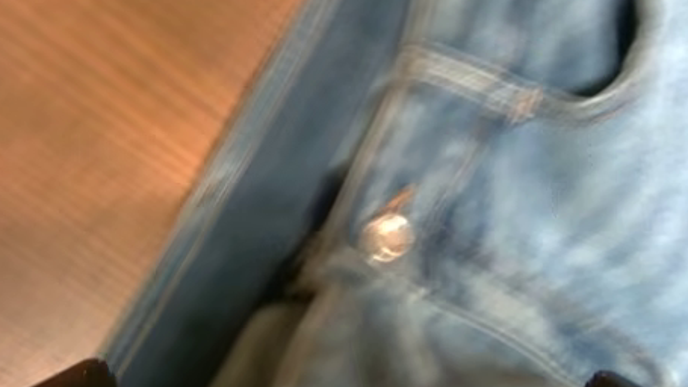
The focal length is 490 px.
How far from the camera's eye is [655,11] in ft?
0.707

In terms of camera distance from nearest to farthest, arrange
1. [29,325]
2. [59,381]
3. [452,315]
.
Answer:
1. [59,381]
2. [29,325]
3. [452,315]

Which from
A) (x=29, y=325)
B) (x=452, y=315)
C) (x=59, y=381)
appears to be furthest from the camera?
(x=452, y=315)

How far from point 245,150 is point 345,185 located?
40 mm

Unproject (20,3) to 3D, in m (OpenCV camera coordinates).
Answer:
(-0.106, -0.062, 0.163)

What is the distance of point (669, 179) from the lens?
0.736ft

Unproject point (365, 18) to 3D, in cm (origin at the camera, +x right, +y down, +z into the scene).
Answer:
(0.8, -6.6, 18.8)

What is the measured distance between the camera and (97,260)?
174 millimetres

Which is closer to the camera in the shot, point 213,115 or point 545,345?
point 213,115

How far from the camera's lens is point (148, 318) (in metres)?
0.180

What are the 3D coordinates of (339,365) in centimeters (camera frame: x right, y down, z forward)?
(-0.2, 7.0, 19.7)

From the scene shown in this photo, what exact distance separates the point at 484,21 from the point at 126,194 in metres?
0.153

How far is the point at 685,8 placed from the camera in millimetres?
219

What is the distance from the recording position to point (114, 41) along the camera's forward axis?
17.0cm

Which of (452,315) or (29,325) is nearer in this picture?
(29,325)

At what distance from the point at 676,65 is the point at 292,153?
0.583 ft

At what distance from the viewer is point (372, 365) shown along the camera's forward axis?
0.654 feet

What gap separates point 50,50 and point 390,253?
0.140 metres

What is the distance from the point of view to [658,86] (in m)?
0.219

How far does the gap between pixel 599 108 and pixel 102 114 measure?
7.86 inches

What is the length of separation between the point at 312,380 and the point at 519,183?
0.119 metres

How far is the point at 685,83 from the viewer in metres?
0.222
